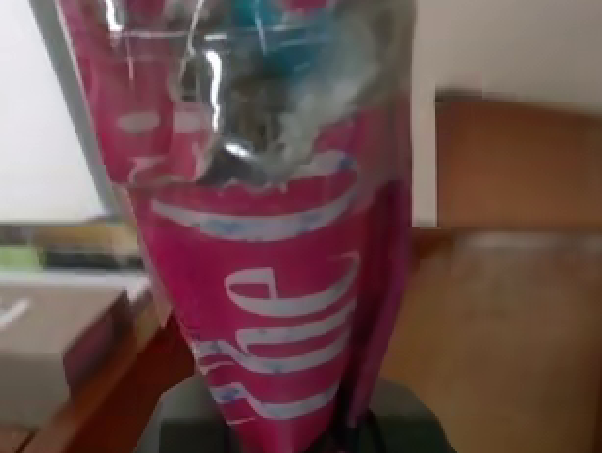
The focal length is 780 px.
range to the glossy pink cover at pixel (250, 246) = 6 centimeters
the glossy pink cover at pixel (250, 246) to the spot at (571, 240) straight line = 20 centimeters
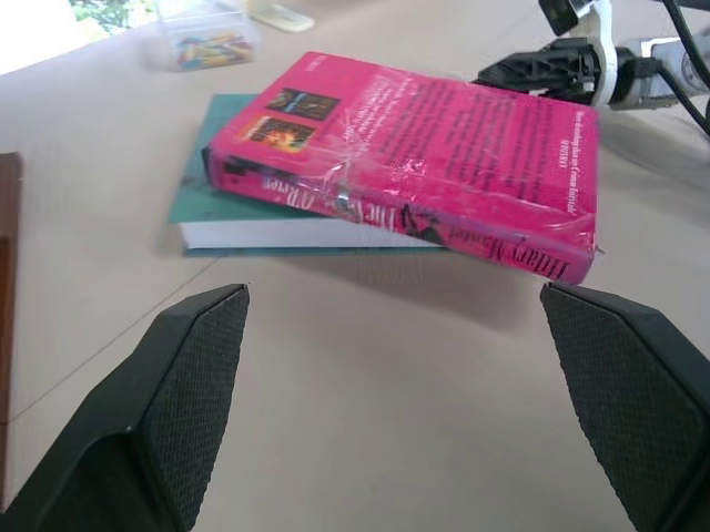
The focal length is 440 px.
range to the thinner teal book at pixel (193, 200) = 28 centimeters
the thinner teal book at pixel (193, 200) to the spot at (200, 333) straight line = 23 centimeters
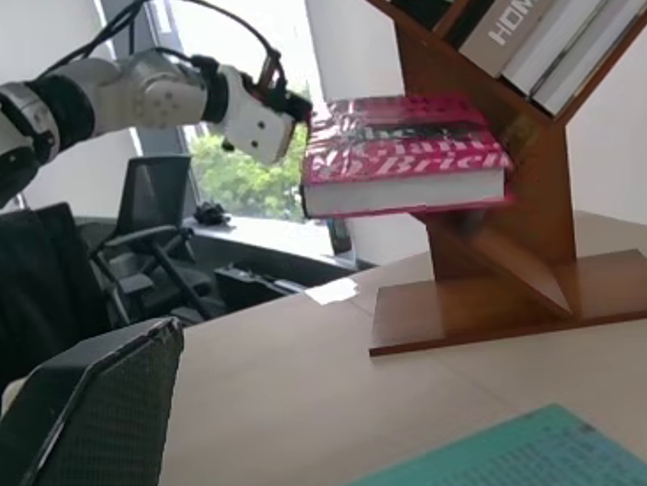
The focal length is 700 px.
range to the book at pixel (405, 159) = 53 centimeters
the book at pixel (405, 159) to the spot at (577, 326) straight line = 22 centimeters
